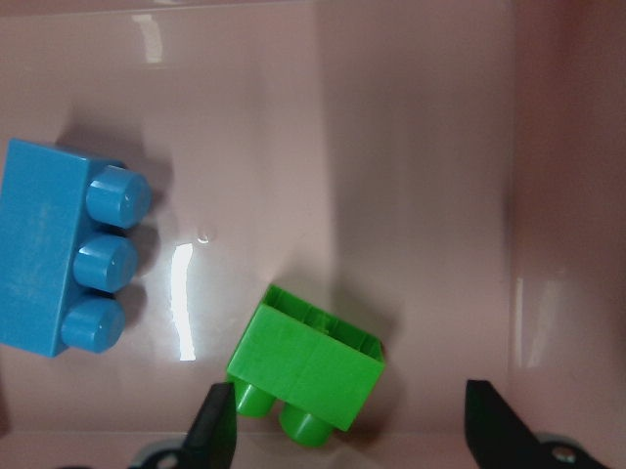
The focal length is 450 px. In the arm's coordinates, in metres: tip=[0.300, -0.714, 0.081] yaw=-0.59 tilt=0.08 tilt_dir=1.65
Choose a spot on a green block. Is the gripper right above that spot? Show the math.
Green block: at (298, 356)
Where the gripper would land: (346, 357)
Error right in the image ~ -0.021 m
Error up in the image ~ 0.001 m
Image right, in the arm's axes = (cos(yaw), sin(yaw)) = (cos(-0.59), sin(-0.59)) = (0.831, -0.556)
Image up, in the arm's axes = (-sin(yaw), cos(yaw)) = (0.556, 0.831)
Move = error right * image right + error up * image up = -0.021 * (0.831, -0.556) + 0.001 * (0.556, 0.831) = (-0.017, 0.013) m
Goal = tip + move = (0.300, -0.714) + (-0.017, 0.013) = (0.283, -0.701) m
Length of the move = sqrt((-0.017)**2 + 0.013**2) = 0.021 m
Lined up (within 0.02 m)? 0.021 >= 0.02, so no
